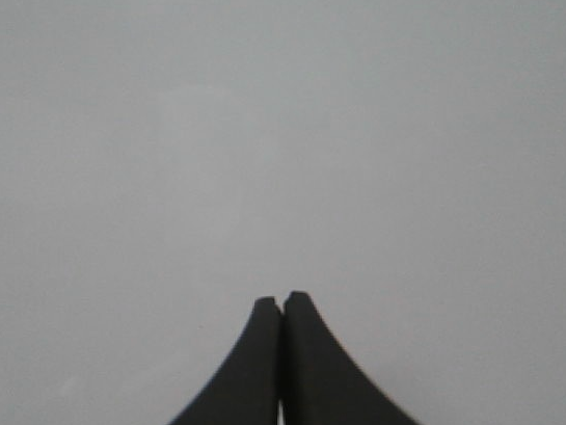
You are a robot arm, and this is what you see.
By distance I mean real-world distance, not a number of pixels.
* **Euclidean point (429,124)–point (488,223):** 0.059 m
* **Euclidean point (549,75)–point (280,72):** 0.144 m
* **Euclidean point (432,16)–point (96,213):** 0.211 m
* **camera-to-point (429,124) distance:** 0.265 m
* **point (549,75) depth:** 0.272 m
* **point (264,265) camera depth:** 0.258 m
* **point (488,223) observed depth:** 0.250 m
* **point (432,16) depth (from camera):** 0.282 m
